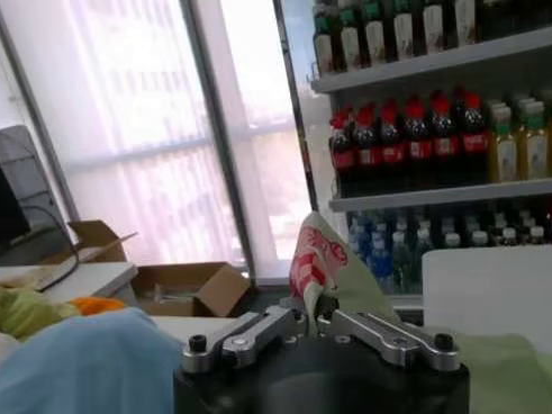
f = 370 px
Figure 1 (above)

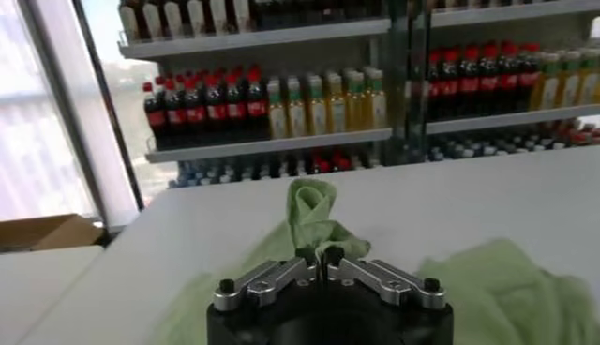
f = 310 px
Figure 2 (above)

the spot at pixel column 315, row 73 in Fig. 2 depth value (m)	1.19
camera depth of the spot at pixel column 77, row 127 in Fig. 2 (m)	1.73
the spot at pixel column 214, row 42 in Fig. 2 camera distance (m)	1.01
